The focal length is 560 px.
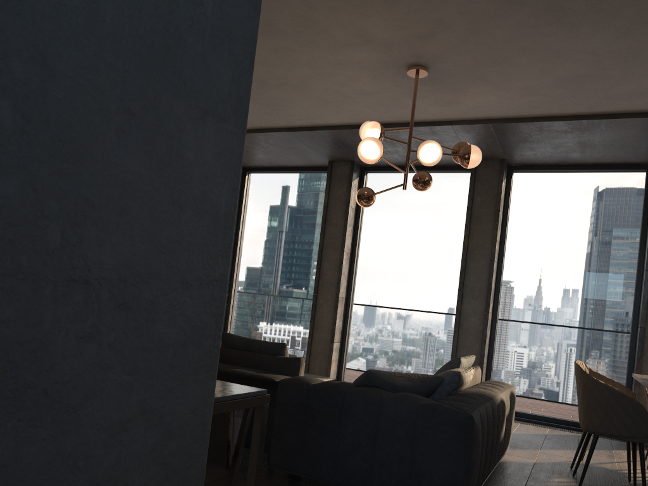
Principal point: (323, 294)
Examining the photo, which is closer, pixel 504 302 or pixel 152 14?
pixel 152 14

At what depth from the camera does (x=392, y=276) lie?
732 centimetres

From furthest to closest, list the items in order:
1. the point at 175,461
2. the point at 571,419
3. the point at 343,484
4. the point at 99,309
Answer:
the point at 571,419
the point at 343,484
the point at 175,461
the point at 99,309

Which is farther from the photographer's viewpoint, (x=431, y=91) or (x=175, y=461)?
(x=431, y=91)

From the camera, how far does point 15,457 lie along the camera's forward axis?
53cm

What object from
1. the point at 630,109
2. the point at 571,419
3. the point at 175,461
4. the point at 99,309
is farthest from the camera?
the point at 571,419

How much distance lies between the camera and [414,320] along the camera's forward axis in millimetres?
7152

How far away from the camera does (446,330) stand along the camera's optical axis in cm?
697

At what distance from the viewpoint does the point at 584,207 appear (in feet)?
21.0

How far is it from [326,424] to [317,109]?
377 cm

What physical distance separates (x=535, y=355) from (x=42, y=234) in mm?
6617

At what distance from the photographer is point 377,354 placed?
7331 millimetres

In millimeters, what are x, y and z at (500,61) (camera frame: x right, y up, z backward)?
(1357, 1789, -4288)

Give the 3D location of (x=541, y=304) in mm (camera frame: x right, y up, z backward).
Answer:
(2539, -115, -6527)

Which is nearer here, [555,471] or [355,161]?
[555,471]

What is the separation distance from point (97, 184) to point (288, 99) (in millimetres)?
5309

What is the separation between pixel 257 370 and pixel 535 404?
4.21 metres

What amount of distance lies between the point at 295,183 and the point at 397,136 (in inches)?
88.5

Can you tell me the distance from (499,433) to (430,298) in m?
3.58

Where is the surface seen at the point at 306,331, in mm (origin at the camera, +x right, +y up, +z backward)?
(-243, -517, -7795)

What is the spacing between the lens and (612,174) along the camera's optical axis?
6313 millimetres

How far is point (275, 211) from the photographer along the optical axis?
8.15 m

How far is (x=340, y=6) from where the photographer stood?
3.78 metres
